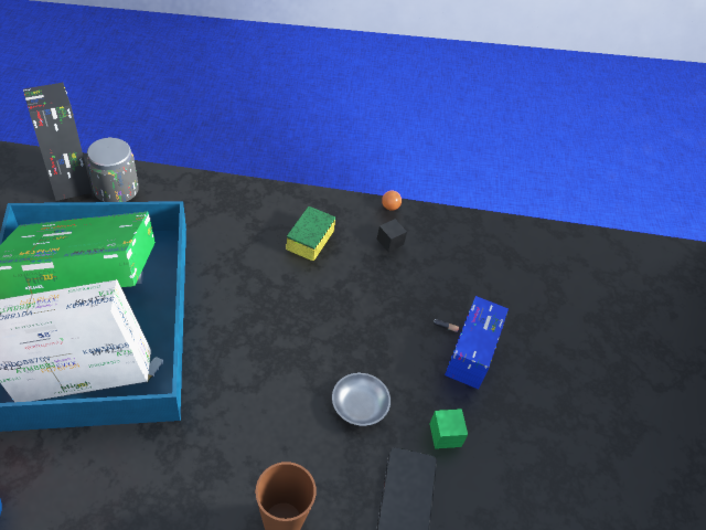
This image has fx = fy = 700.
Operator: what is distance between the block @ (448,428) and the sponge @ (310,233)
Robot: 448 millimeters
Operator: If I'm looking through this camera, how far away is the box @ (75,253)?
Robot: 1038 millimeters
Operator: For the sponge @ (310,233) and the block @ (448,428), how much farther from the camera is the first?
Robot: 229 millimeters
